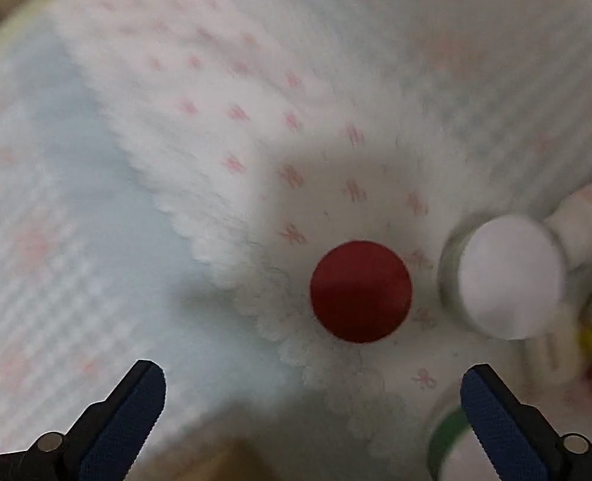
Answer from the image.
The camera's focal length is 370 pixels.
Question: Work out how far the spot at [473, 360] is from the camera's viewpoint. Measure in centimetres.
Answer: 19.9 centimetres or so.

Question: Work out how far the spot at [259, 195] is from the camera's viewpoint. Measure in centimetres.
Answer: 22.8 centimetres or so.

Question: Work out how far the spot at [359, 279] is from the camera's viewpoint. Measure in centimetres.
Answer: 17.9 centimetres or so.

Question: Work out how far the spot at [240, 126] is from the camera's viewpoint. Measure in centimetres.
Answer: 23.7 centimetres or so.

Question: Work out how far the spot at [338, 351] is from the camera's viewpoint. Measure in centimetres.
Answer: 20.9 centimetres or so.

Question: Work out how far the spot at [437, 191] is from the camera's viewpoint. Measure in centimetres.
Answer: 21.9 centimetres or so.

